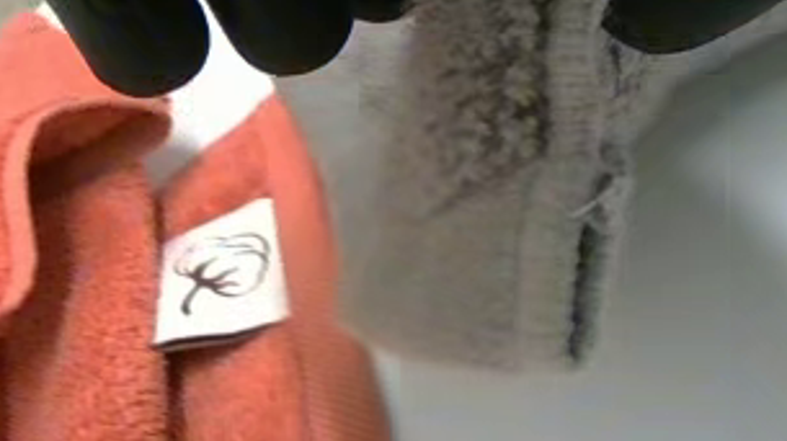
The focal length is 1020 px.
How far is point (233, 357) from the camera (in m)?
0.242
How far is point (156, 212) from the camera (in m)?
0.308
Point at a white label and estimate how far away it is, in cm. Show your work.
Pixel: (220, 269)
Edge pixels: (161, 284), (280, 262)
Span in pixels = sqrt((280 - 161)^2 + (284 - 262)^2) = 121 px
True span: about 3.2 cm
Depth = focal length * true span / span in pixels = 1020 * 3.2 / 121 = 27.0 cm
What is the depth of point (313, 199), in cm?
27.4
